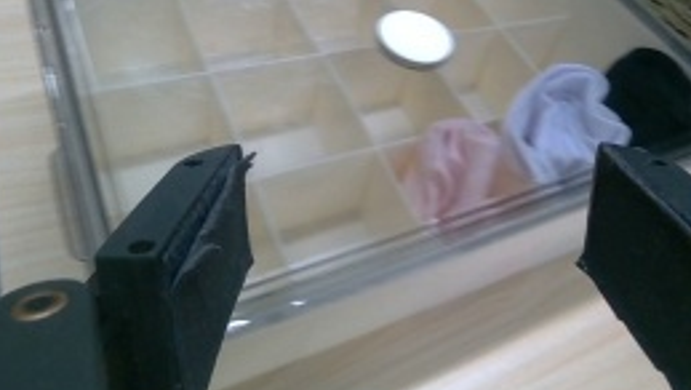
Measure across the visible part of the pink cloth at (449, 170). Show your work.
True size ≈ 3.9 cm
Edges: (411, 158), (492, 185)
Size in the image = √((492 − 411)² + (185 − 158)²) = 85 px
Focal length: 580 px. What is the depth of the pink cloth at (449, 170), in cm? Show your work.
Distance from the camera = focal length × true size / size in the image = 580 × 3.9 / 85 = 26.6 cm
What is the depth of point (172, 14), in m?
0.308
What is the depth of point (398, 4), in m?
0.377
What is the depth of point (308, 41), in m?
0.302
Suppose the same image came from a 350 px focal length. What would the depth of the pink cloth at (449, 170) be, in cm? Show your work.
Distance from the camera = focal length × true size / size in the image = 350 × 3.9 / 85 = 16.1 cm
